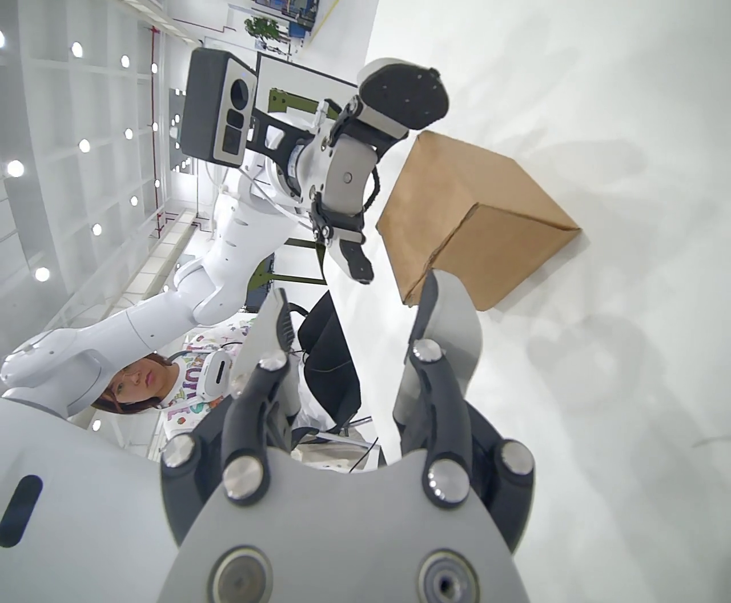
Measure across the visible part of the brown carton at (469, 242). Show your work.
Actual size ≈ 11.0 cm
Endpoints: (401, 172), (514, 287)
Apparent size = √((514 - 401)² + (287 - 172)²) = 161 px
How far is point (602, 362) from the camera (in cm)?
13.5
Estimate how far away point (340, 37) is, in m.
2.23
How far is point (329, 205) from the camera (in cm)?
21.8
